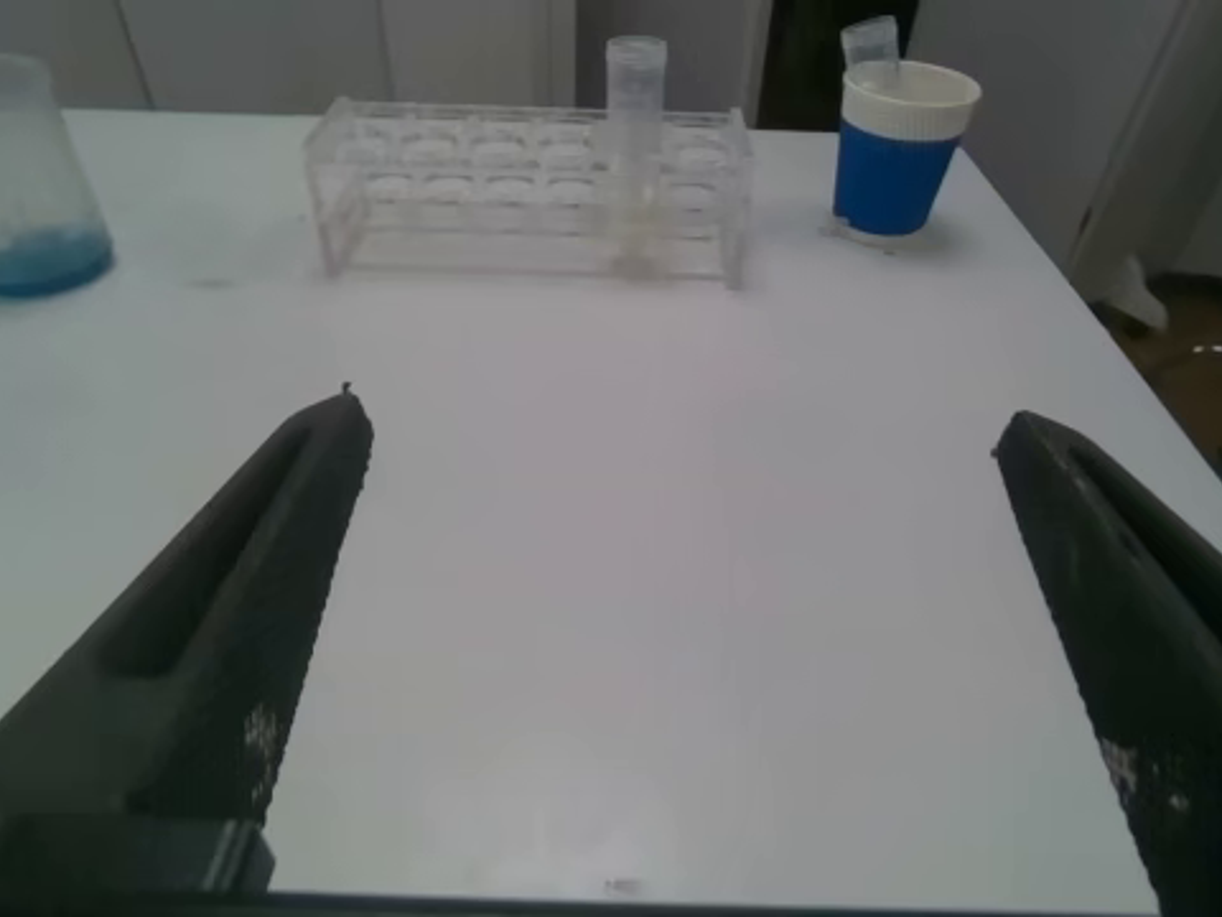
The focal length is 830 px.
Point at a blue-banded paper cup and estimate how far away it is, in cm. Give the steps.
Pixel: (907, 113)
Endpoints: (899, 235), (913, 63)
Apparent size = √((913 - 899)² + (235 - 63)²) = 173 px
True size ≈ 10.4 cm
Depth = focal length · true size / apparent size = 830 · 10.4 / 173 = 49.9 cm
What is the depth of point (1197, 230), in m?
1.787
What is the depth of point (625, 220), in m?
0.462
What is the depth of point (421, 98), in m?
1.282
